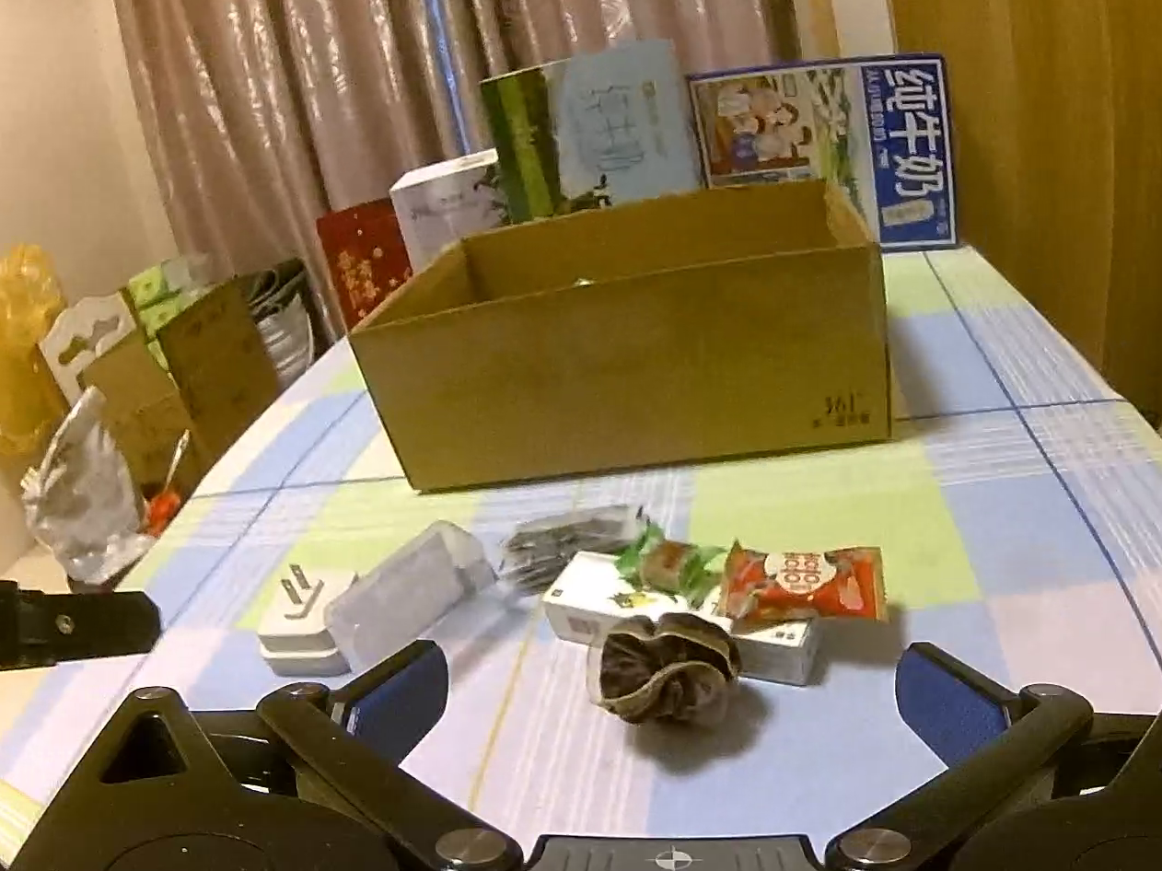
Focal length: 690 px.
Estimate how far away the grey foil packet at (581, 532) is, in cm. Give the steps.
Physical size ~ 8.4 cm
Edge pixels: (501, 572), (636, 506)
Size in pixels = sqrt((636 - 501)**2 + (572 - 506)**2) = 150 px
Depth = focal length * physical size / size in pixels = 690 * 8.4 / 150 = 38.6 cm
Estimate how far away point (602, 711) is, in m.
0.292
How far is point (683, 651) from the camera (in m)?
0.259
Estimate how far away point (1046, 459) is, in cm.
38.0
